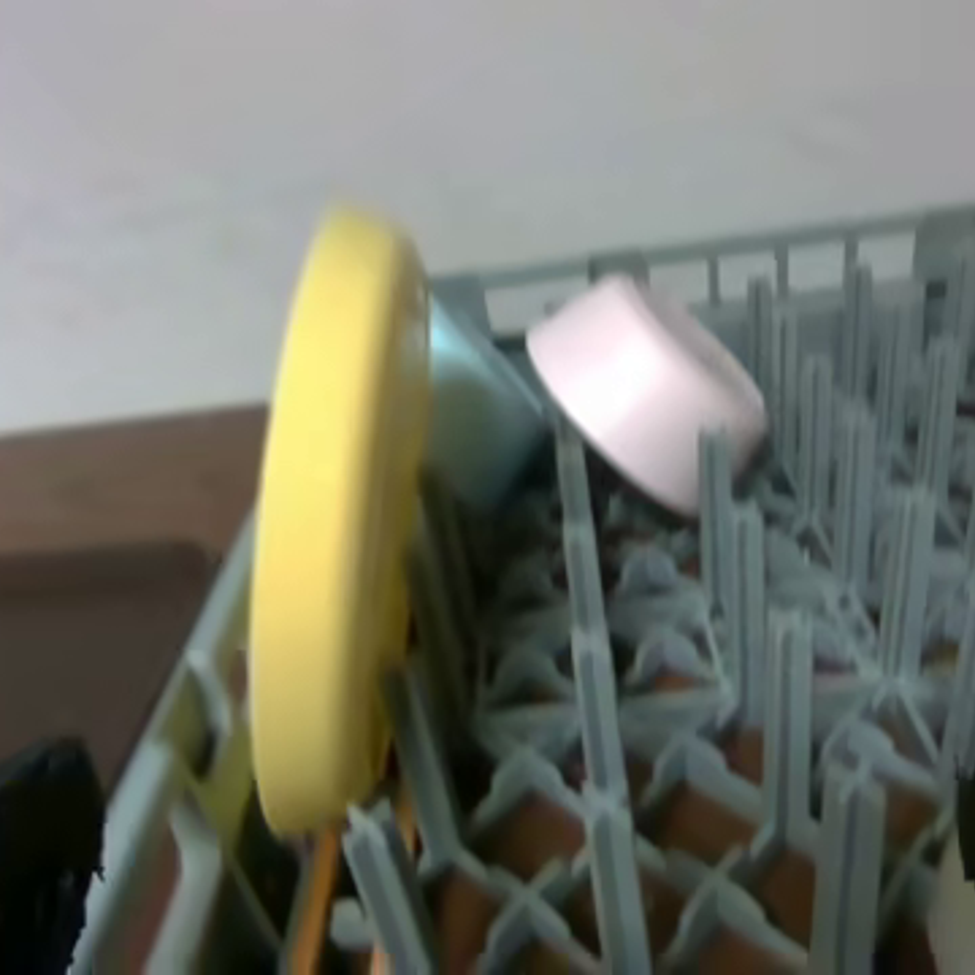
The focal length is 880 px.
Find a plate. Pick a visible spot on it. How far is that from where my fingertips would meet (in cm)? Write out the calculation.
Where the fingertips would meet: pixel (515, 806), depth ≈ 9.5 cm
Plate: pixel (337, 515), depth ≈ 18.4 cm
Ahead = object depth - fingertip depth = 18.4 - 9.5 = 8.9 cm
Right of the fingertips ≈ -3.7 cm
Down from the fingertips ≈ -2.8 cm
Straight-line distance = √(ahead² + right² + down²) = √(8.9² + (-3.7)² + (-2.8)²) = 10.0 cm
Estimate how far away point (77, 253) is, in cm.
58.5
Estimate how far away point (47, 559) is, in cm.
48.0
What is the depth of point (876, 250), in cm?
52.0
